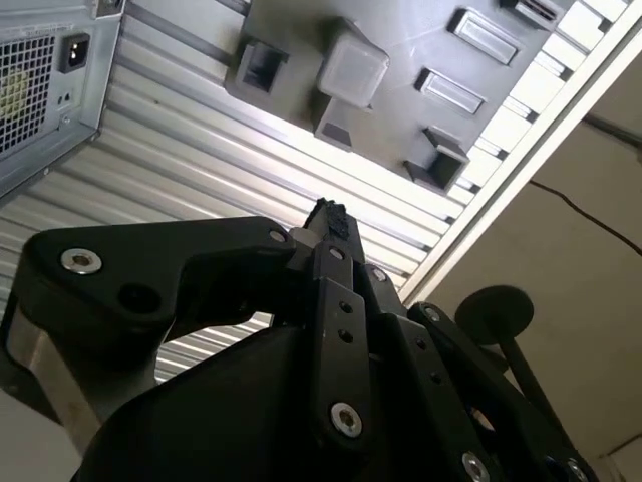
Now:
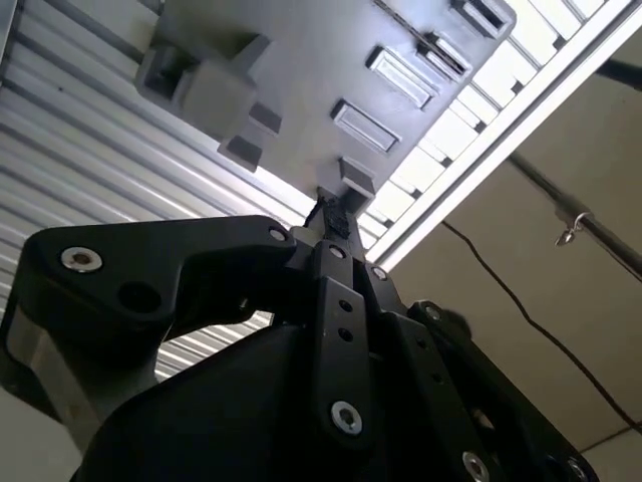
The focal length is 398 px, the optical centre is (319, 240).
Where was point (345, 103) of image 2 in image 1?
[430, 72]
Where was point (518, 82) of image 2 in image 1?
[605, 20]
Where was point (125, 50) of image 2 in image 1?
[215, 55]
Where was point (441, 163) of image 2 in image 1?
[527, 119]
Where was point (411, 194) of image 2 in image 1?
[497, 156]
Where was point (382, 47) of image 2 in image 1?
[465, 9]
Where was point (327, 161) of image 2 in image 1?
[413, 133]
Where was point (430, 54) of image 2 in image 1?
[519, 4]
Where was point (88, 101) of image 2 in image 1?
[183, 110]
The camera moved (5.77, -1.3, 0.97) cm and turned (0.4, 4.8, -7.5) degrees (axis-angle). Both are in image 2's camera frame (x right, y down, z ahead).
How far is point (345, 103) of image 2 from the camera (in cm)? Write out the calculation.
Same point in image 1: (430, 72)
Lens distortion: small
Without the rotation = (430, 72) rotated by (-0.4, -4.8, 7.5) degrees = (415, 92)
Parallax in x = 415 - 345 = 70 px
Pixels from centre = 415 - 319 = 96 px
Depth = (focal length * move right - pixels from centre * move ahead) / parallax = (398 * 5.77 - 96 * 0.97) / 70 = (2296.46 - 93.12) / 70 = 2203.34 / 70 = 31.5 cm
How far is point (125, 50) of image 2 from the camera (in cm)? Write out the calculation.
Same point in image 1: (215, 55)
Lens distortion: small
Without the rotation = (215, 55) rotated by (-0.4, -4.8, 7.5) degrees = (205, 40)
Parallax in x = 205 - 125 = 80 px
Pixels from centre = 205 - 319 = -114 px
Depth = (focal length * move right - pixels from centre * move ahead) / parallax = (398 * 5.77 - (-114) * 0.97) / 80 = (2296.46 - (-110.58)) / 80 = 2407.04 / 80 = 30.1 cm
